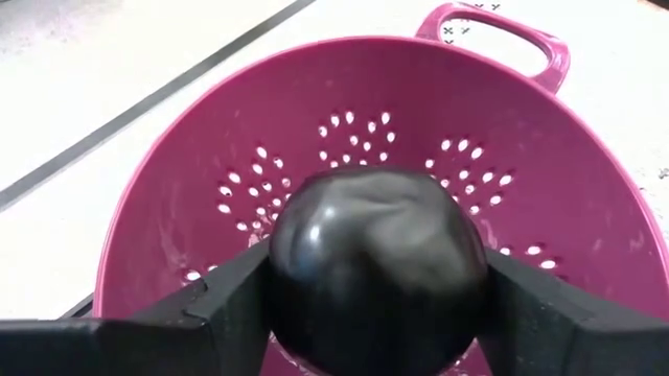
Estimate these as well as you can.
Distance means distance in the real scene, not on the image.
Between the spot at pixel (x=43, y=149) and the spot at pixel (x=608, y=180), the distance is 50.4 centimetres.
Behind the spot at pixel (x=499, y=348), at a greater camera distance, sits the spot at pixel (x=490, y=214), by 5.9 centimetres.
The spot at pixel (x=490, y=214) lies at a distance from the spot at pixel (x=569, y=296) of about 7.6 centimetres.
